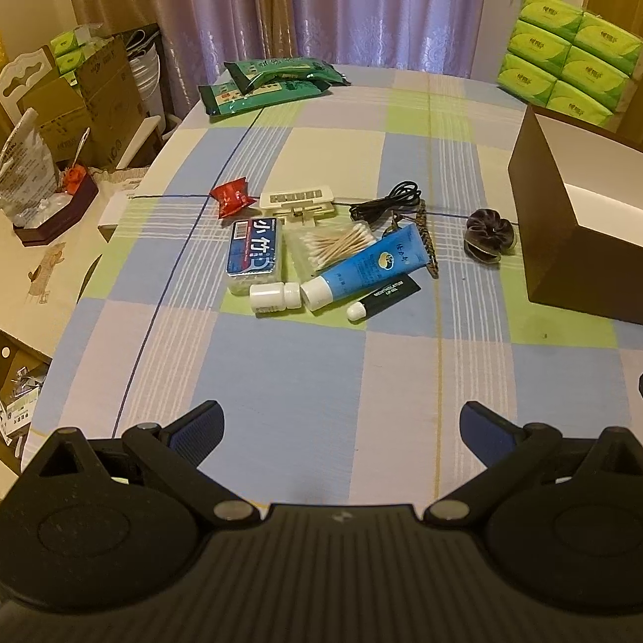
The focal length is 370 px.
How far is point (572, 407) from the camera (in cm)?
30.2
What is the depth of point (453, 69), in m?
1.27
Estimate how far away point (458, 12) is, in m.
1.04
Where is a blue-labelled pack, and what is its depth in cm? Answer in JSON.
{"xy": [256, 248], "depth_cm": 36.1}
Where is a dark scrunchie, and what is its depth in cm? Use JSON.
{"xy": [490, 235], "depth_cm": 38.6}
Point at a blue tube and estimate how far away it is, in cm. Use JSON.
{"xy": [369, 265], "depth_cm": 35.8}
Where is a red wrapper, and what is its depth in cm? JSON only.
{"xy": [231, 198], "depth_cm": 41.1}
